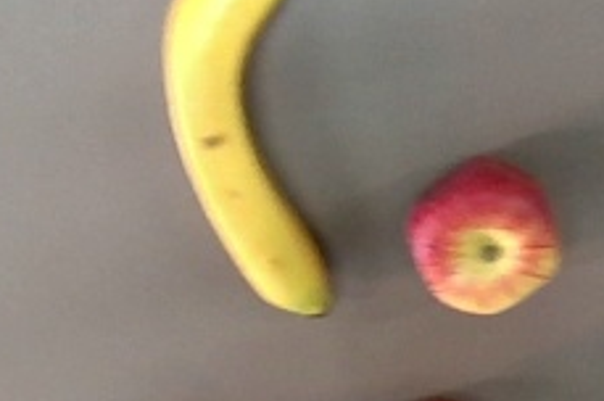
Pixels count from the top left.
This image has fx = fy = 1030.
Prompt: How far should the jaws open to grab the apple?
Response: Around 66 millimeters.

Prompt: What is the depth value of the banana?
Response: Around 471 millimeters.

